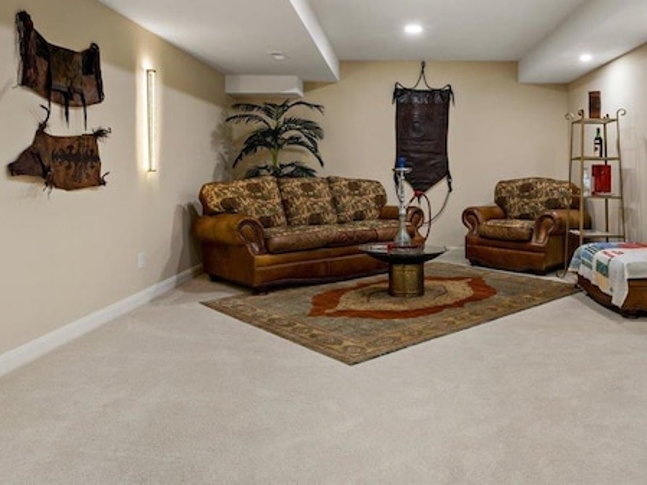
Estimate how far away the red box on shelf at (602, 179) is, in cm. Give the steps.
Edges: (601, 164), (601, 194)
True size ≈ 28.6 cm
Apparent size = 194 - 164 = 30 px
Focal length ≈ 540 px
Distance = focal length × true size / apparent size = 540 × 28.6 / 30 = 514.8 cm
